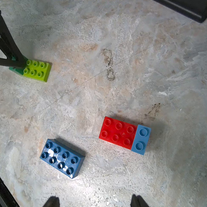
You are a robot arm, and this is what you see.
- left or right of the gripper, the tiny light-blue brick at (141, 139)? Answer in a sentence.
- The answer is right.
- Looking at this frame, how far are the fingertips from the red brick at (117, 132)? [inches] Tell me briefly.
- About 4.5 inches.
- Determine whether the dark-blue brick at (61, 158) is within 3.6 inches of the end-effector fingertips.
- No.
